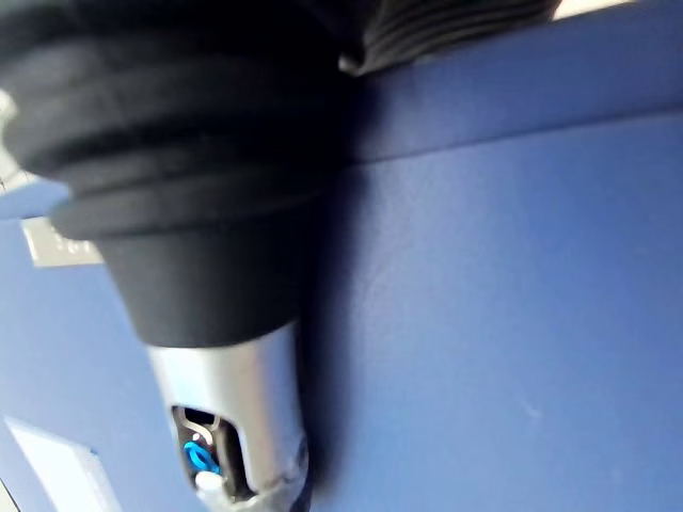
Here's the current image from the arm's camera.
Give the depth of pixel column 101, row 175 relative to the camera. Tell me briefly. The depth is 7.3 cm.
Between pixel column 128, row 133 and pixel column 283, row 442, which is nearer the lens? Tell me briefly. The nearer one is pixel column 128, row 133.
Depth-wise, pixel column 164, row 262 or pixel column 288, row 396: which comes first? Tell me briefly. pixel column 164, row 262
